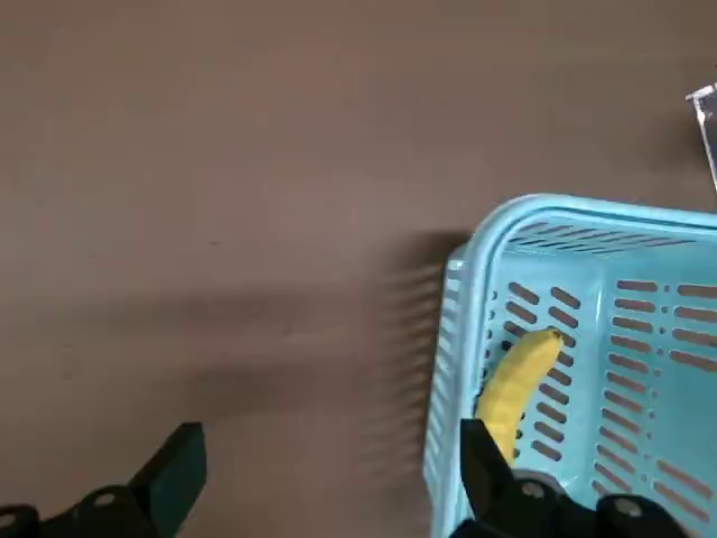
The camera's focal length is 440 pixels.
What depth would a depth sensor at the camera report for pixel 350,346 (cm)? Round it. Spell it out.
thirty-nine centimetres

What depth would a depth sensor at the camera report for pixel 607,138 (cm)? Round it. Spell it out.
forty-one centimetres

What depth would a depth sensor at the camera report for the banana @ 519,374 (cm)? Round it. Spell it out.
thirty-six centimetres

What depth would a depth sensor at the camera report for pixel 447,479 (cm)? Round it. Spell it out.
twenty-six centimetres

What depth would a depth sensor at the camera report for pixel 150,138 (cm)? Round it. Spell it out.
thirty-eight centimetres

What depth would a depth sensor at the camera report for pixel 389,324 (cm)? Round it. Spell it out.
forty centimetres

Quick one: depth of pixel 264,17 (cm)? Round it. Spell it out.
thirty-eight centimetres

